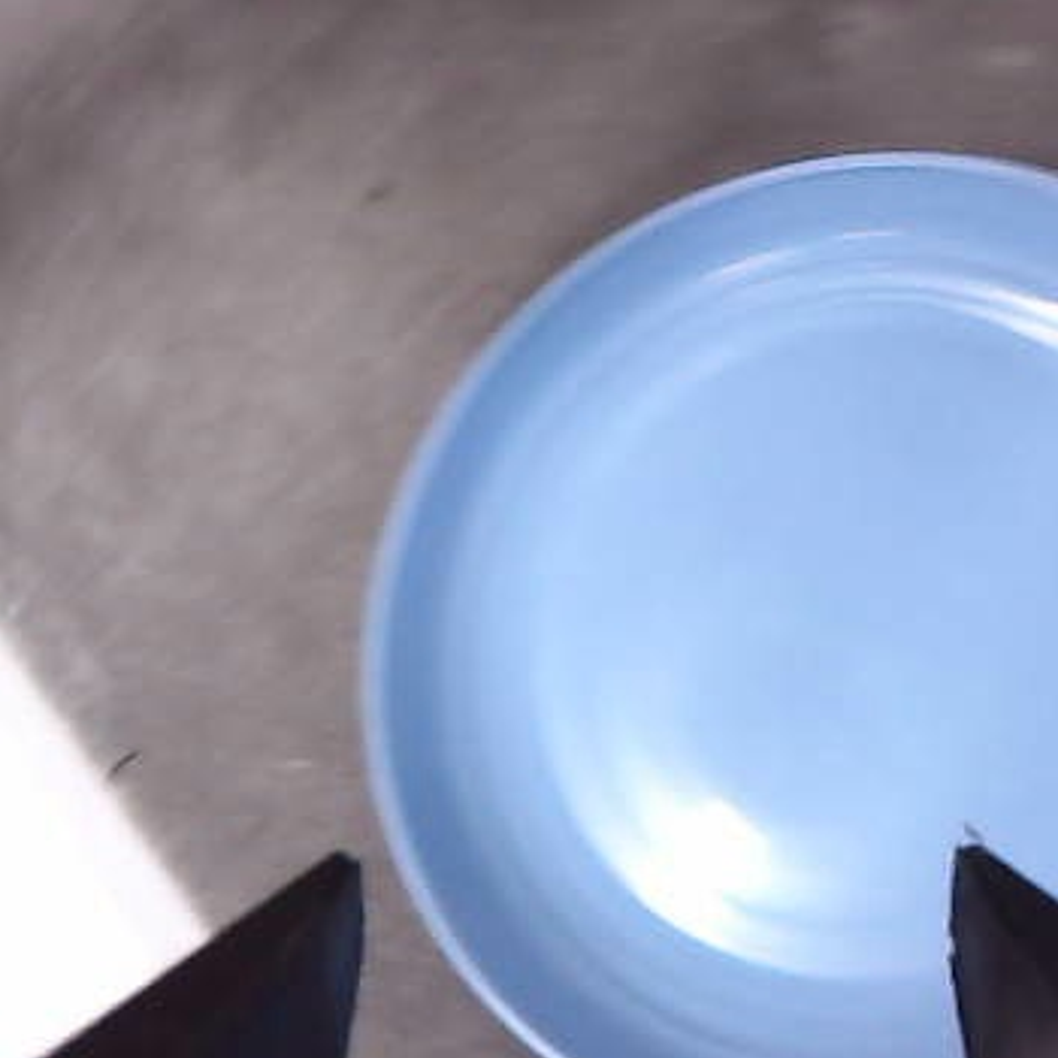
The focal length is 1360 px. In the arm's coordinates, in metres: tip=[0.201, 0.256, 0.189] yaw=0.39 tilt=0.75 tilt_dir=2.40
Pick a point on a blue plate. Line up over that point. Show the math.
Blue plate: pixel (899, 506)
Where the gripper would land: (955, 950)
Error right in the picture ≈ -0.004 m
Error up in the picture ≈ 0.089 m
Picture right, in the arm's axes = (cos(yaw), sin(yaw)) = (cos(0.39), sin(0.39)) = (0.925, 0.380)
Picture up, in the arm's axes = (-sin(yaw), cos(yaw)) = (-0.380, 0.925)
Move = error right · picture right + error up · picture up = -0.004 · (0.925, 0.380) + 0.089 · (-0.380, 0.925) = (-0.038, 0.081) m
Goal = tip + move = (0.201, 0.256) + (-0.038, 0.081) = (0.163, 0.337) m
Distance to move = √((-0.038)² + 0.081²) = 0.089 m
Lined up before the move (within 0.02 m)? 0.089 ≥ 0.02, so no
